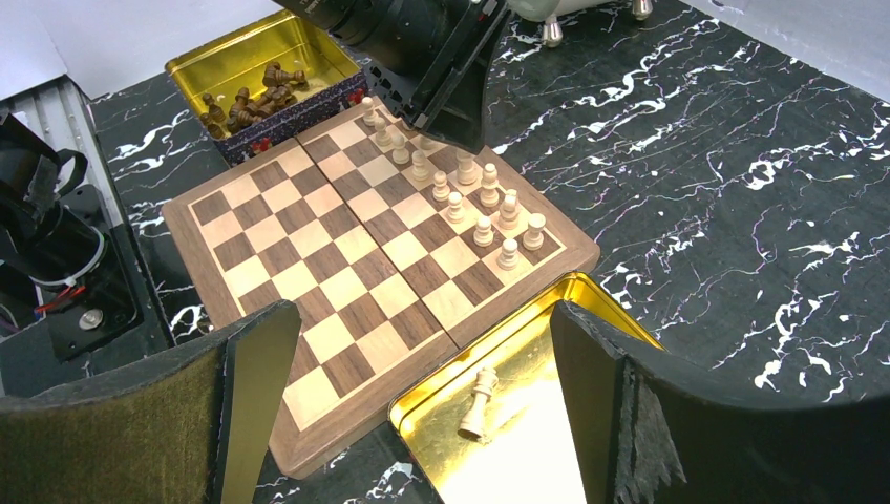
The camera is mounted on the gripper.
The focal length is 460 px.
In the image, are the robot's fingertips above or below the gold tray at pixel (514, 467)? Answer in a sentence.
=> The robot's fingertips appear above the gold tray at pixel (514, 467) in the image.
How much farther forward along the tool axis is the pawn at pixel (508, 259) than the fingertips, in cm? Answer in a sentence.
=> Along the tool axis, the pawn at pixel (508, 259) sits beyond the tool tip by 14.3 cm.
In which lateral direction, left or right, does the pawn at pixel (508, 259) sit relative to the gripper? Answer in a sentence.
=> With respect to the fingers, the pawn at pixel (508, 259) is located on the right.
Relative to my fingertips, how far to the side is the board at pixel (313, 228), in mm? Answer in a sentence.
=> The off-center distance of the board at pixel (313, 228) from the gripper centerline is 106 mm to the left.
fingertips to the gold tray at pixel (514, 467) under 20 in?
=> Yes
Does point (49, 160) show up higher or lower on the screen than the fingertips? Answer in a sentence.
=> Point (49, 160) is higher in the picture.
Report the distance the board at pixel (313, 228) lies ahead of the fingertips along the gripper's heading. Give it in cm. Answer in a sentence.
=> Measured along the approach axis, the fingertips are short of the board at pixel (313, 228) by 19.4 cm.
